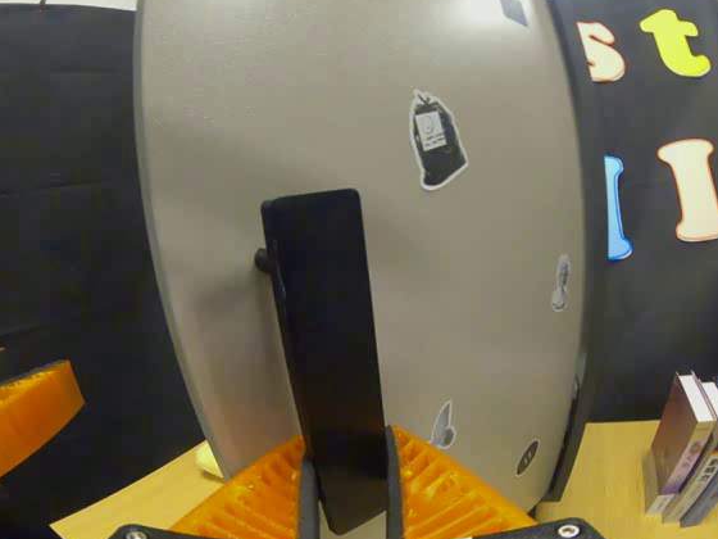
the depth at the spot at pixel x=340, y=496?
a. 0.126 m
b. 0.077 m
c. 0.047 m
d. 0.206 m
a.
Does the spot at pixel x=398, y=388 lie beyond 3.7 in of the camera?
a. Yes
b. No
a.
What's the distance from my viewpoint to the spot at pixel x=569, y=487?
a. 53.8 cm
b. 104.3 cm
a.
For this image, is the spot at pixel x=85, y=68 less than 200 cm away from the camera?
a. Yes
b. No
a.
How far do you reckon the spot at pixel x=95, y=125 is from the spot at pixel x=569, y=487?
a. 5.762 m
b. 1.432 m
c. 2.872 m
b.
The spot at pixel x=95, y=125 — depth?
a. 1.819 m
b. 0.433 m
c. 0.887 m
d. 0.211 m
c.
